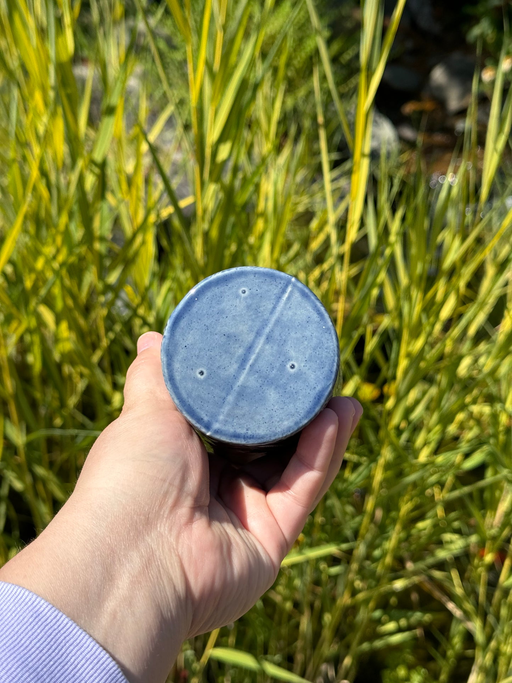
How wide is the ceramic tumbler from the gripper's point of view, in centimetres? No need to be exact. Digits only.
Answer: 8
